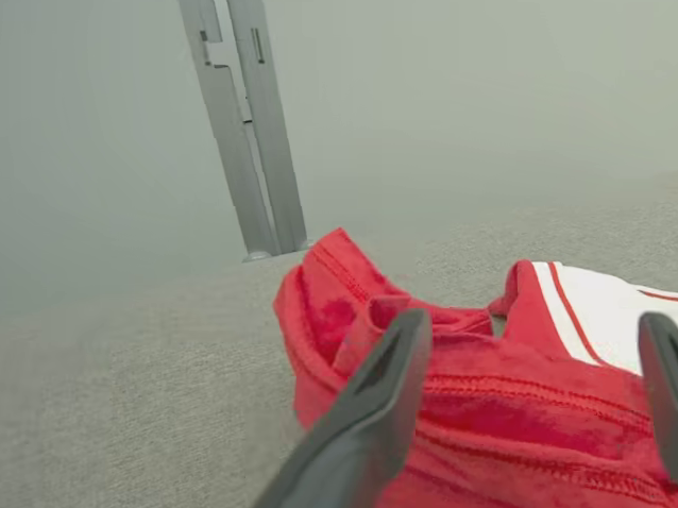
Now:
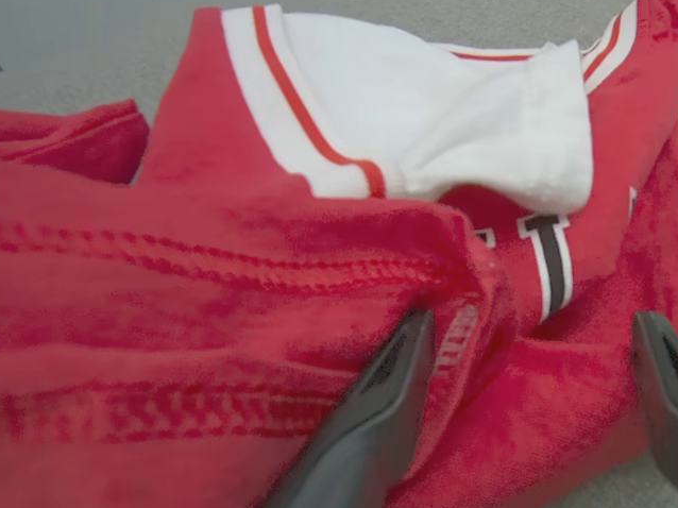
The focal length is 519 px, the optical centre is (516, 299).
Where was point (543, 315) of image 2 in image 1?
out of view
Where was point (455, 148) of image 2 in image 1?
hidden
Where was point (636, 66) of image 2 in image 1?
out of view
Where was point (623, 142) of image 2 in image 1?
out of view
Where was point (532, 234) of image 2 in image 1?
out of view
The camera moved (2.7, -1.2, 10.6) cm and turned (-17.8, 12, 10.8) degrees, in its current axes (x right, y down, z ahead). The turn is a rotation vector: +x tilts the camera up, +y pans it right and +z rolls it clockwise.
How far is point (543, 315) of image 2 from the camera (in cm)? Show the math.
Match in image 1: out of view, so can't triangulate
Depth by eye ≈ 12.4 cm
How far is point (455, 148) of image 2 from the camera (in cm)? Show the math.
Match in image 1: hidden, so can't triangulate
Depth by eye ≈ 12.7 cm
